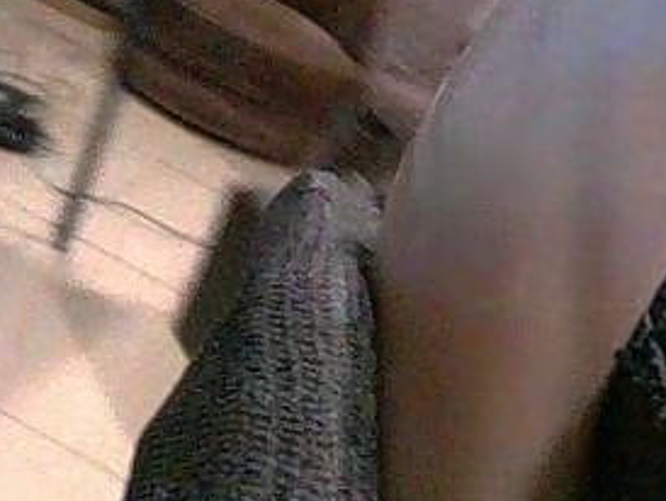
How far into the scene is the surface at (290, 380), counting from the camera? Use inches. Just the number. 2.5
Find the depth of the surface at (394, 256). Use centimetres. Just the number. 7.2
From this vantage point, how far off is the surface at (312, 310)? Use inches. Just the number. 2.7
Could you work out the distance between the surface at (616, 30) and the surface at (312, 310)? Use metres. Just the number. 0.028
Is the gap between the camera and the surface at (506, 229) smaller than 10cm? yes
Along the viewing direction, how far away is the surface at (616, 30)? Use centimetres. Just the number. 6.2
